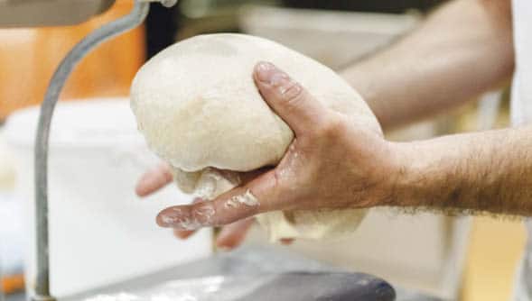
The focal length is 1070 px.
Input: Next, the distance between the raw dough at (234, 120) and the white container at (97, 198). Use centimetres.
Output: roughly 47.2 centimetres
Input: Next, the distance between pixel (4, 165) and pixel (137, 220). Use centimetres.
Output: roughly 30.3 centimetres
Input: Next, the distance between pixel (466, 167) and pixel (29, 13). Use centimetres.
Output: roughly 39.2 centimetres
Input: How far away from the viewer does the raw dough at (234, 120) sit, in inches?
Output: The camera is 35.3 inches from the raw dough at (234, 120).
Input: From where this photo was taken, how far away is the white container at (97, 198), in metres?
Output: 1.324 metres, roughly.
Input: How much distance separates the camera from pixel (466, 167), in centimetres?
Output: Approximately 93.6 centimetres.
